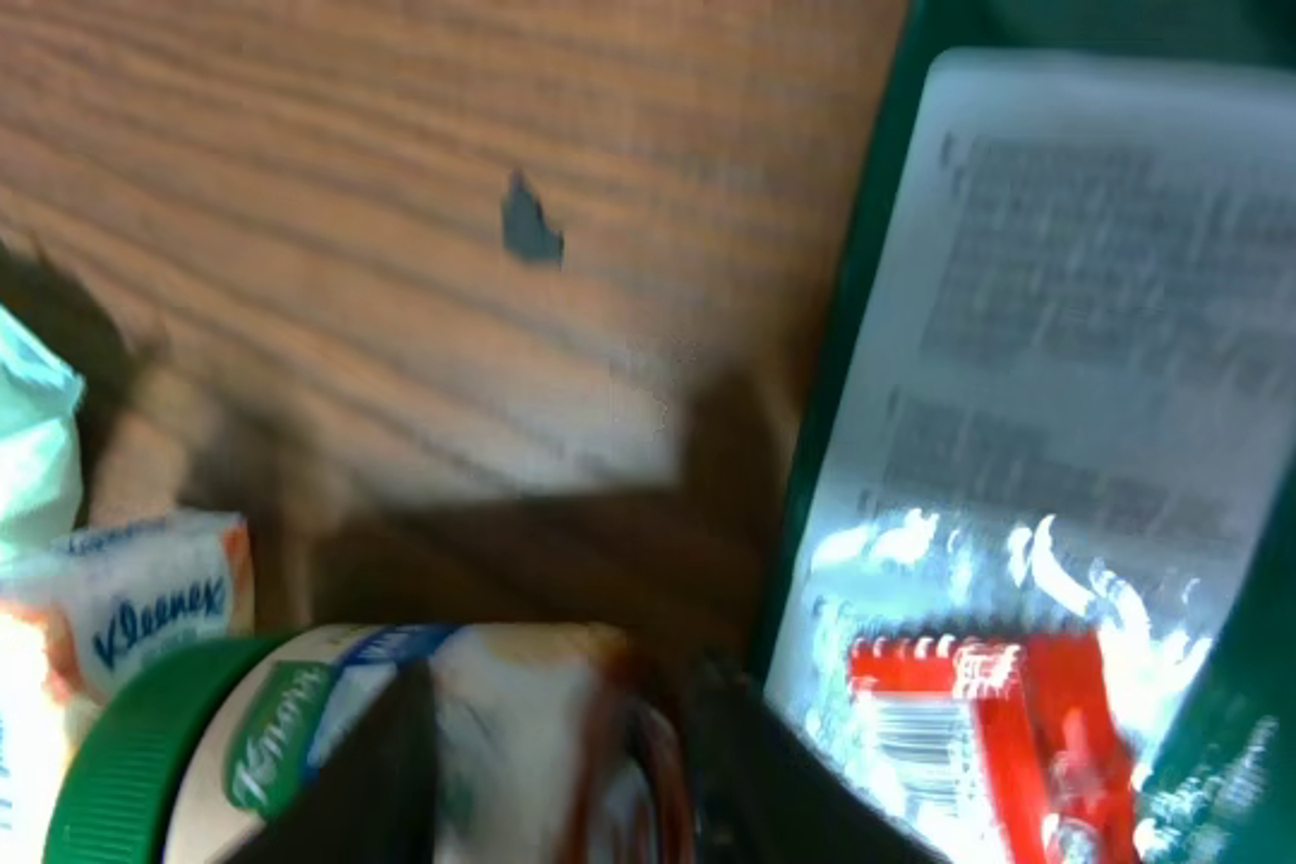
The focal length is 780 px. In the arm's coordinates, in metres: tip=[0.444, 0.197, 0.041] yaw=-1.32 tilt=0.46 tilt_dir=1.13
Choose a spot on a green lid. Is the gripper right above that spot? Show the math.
Green lid: pixel (114, 805)
Going straight down, the gripper lands at: (552, 696)
Error right in the image ≈ -0.059 m
Error up in the image ≈ -0.020 m
Image right, in the arm's axes = (cos(yaw), sin(yaw)) = (cos(-1.32), sin(-1.32)) = (0.248, -0.969)
Image up, in the arm's axes = (-sin(yaw), cos(yaw)) = (0.969, 0.248)
Move = error right * image right + error up * image up = -0.059 * (0.248, -0.969) + (-0.020) * (0.969, 0.248) = (-0.034, 0.052) m
New position = tip + move = (0.444, 0.197) + (-0.034, 0.052) = (0.410, 0.249) m
Distance to move = sqrt((-0.034)^2 + 0.052^2) = 0.062 m
Lined up (within 0.02 m)? 0.062 >= 0.02, so no
